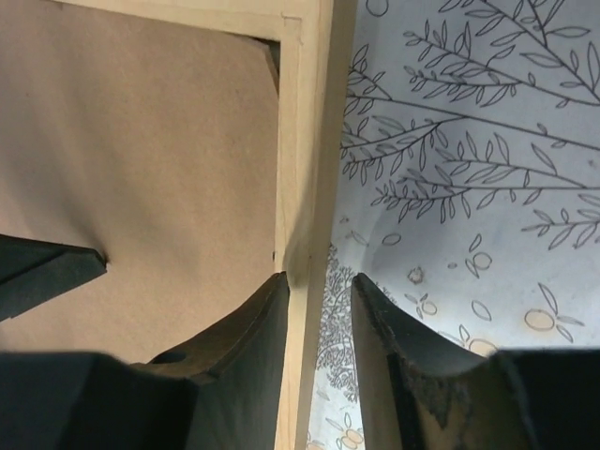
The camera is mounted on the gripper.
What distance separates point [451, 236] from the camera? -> Approximately 128 mm.
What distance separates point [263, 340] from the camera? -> Approximately 89 mm.
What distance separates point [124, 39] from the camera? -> Approximately 149 mm.
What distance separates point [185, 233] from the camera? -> Approximately 184 mm.
